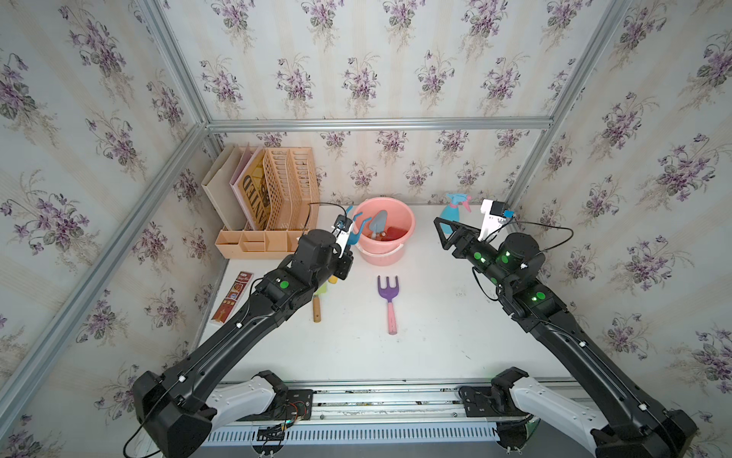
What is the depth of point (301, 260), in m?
0.53
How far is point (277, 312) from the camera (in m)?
0.47
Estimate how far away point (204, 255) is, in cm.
98.1
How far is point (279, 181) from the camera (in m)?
1.16
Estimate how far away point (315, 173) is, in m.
1.15
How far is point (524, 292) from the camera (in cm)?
52.0
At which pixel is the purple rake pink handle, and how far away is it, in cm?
(389, 292), 95.4 cm
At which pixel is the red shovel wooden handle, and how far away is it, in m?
(392, 233), 0.996 m
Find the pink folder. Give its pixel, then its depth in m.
(247, 158), 0.950 m
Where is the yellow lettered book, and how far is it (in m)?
(254, 188), 0.971 m
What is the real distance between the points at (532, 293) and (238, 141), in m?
1.04
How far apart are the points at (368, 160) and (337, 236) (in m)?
0.59
